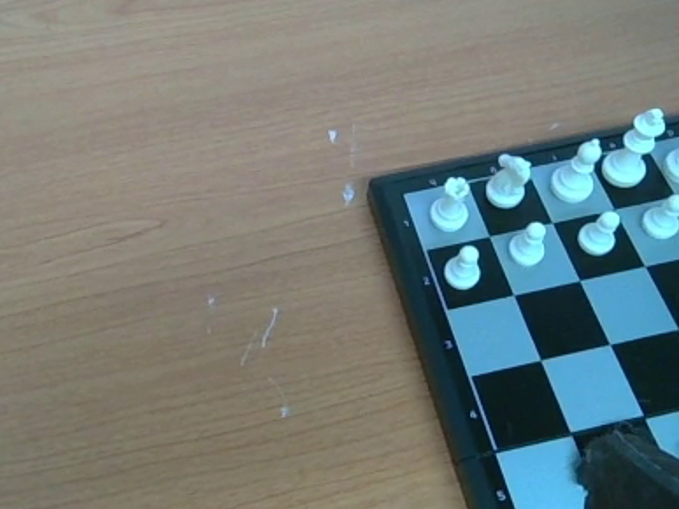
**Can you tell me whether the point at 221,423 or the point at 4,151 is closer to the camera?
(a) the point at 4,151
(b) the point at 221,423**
(b)

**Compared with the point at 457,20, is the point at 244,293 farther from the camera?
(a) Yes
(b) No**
(b)

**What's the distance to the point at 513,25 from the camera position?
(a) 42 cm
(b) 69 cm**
(a)

